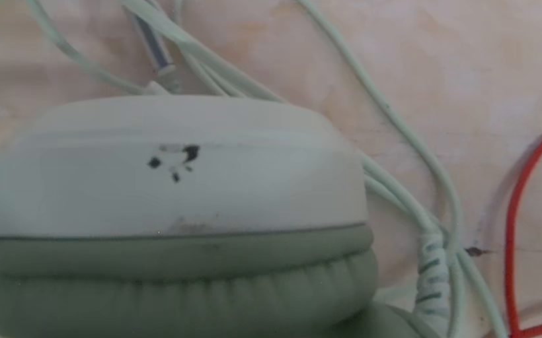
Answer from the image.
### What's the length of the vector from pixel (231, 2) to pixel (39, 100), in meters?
That's roughly 0.09 m.

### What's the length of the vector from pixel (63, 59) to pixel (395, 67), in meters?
That's roughly 0.15 m.

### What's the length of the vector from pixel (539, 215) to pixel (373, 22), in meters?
That's roughly 0.11 m.

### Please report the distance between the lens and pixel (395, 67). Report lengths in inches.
It's 8 in away.

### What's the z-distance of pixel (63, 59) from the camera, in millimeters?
Approximately 191 mm.

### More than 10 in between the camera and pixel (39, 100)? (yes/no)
no

